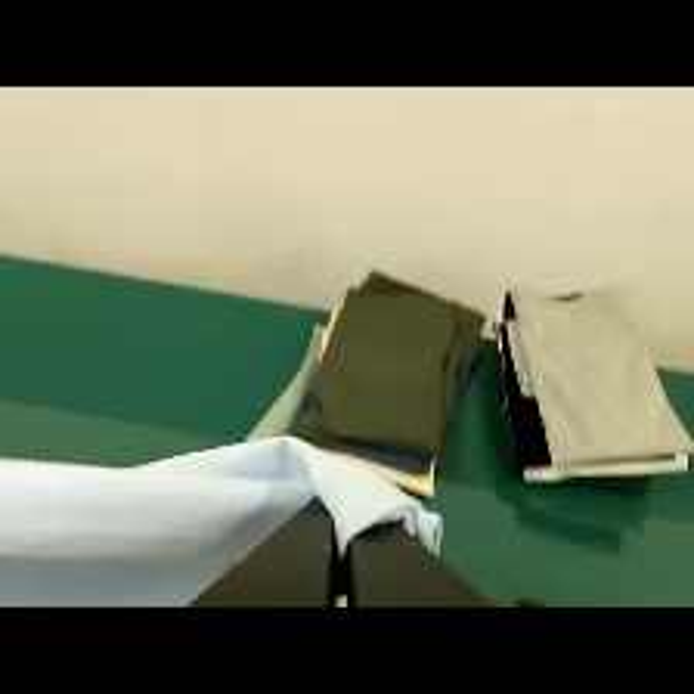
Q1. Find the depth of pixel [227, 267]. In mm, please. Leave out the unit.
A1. 1169

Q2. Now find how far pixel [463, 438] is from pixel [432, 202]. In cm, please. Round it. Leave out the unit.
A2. 36

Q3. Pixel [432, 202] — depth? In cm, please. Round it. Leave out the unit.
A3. 103

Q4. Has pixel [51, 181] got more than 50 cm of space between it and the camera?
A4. Yes

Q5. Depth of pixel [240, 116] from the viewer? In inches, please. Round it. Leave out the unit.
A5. 39

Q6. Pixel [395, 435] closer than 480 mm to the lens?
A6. No

